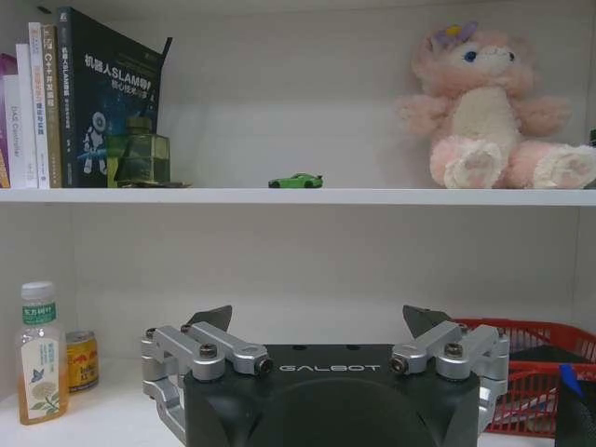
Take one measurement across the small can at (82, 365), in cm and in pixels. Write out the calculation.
Real span ≈ 9.9 cm
Edges: (81, 330), (84, 389)
Apparent span = √((84 − 81)² + (389 − 330)²) = 59 px
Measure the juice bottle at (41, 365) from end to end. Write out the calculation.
Real span ≈ 20.6 cm
Edges: (36, 282), (45, 420)
Apparent span = √((45 − 36)² + (420 − 282)²) = 138 px
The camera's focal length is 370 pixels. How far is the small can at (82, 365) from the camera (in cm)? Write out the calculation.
Depth = focal length × real span ÷ apparent span = 370 × 9.9 ÷ 59 = 62.1 cm
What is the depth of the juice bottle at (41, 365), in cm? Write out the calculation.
Depth = focal length × real span ÷ apparent span = 370 × 20.6 ÷ 138 = 55.2 cm
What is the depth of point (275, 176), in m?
0.690
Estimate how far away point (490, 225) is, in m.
0.655
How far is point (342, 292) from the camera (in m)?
0.696
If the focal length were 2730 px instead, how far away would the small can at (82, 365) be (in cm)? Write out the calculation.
Depth = focal length × real span ÷ apparent span = 2730 × 9.9 ÷ 59 = 458.1 cm
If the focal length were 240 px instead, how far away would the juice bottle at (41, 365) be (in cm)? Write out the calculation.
Depth = focal length × real span ÷ apparent span = 240 × 20.6 ÷ 138 = 35.8 cm
